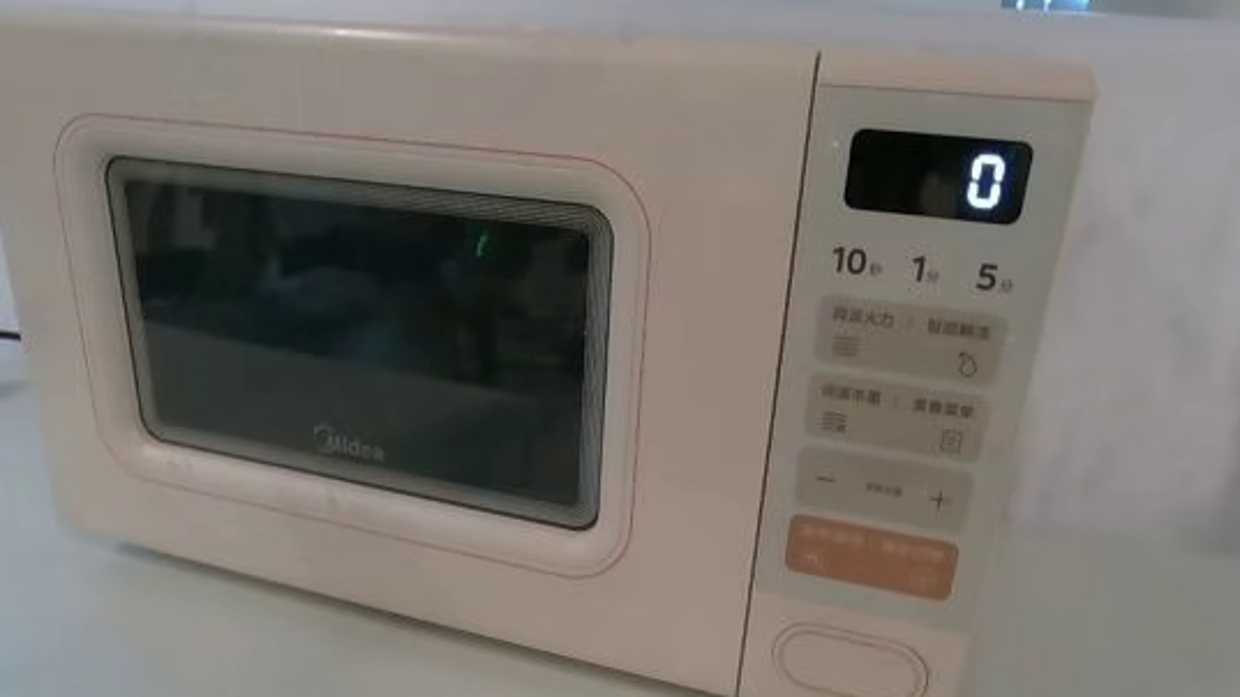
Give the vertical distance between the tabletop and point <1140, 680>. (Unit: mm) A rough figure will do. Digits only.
0
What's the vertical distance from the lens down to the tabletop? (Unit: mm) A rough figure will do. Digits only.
236
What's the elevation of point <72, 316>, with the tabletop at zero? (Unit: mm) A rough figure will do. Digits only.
124
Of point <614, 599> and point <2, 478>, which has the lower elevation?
point <2, 478>
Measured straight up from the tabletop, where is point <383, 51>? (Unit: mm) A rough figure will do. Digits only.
240
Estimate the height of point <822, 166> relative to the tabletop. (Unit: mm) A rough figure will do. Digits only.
216
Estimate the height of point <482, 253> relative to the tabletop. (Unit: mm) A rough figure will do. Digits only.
175
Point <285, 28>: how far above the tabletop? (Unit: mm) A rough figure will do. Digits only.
246
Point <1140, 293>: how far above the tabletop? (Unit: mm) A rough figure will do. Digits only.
136
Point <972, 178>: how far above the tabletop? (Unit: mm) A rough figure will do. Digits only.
217
